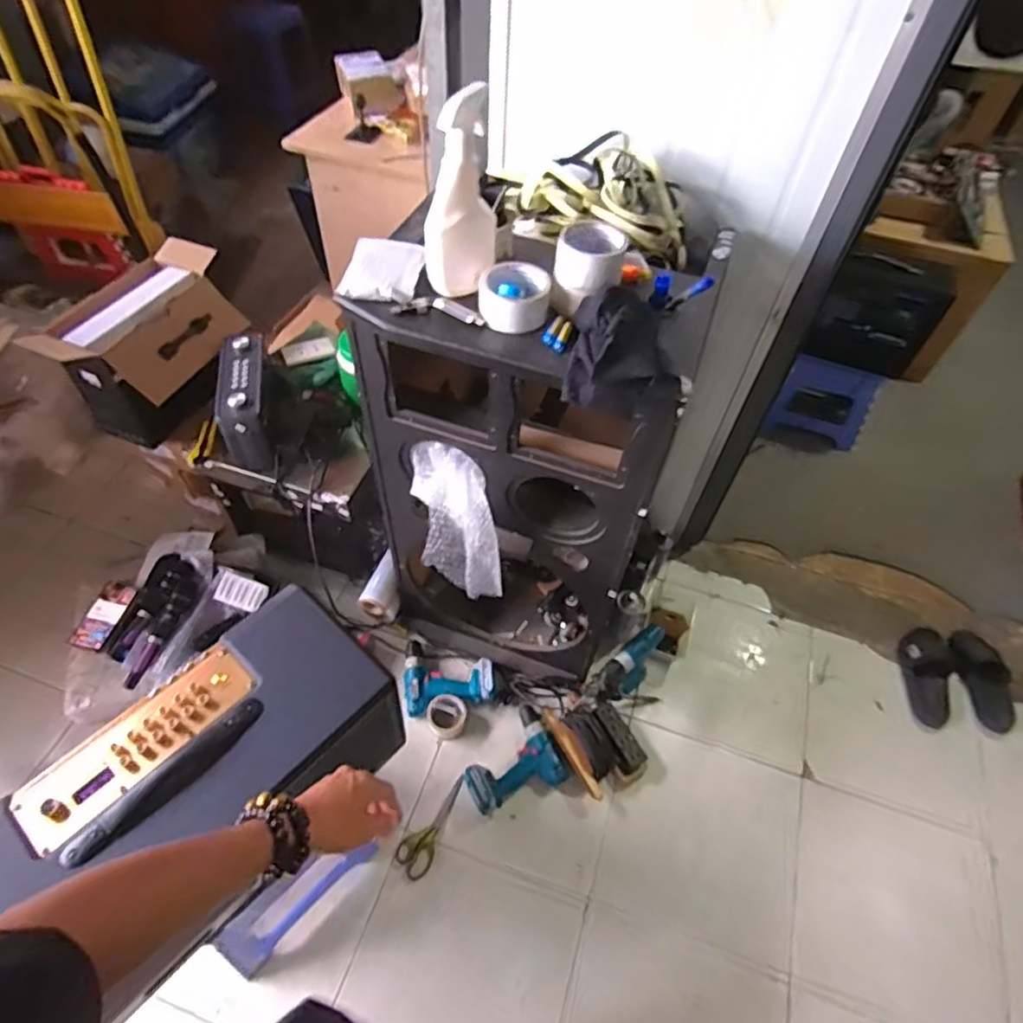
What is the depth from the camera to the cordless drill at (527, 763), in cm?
134.5
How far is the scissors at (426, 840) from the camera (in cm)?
132.3
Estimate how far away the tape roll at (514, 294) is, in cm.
81.6
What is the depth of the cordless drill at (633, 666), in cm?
144.6
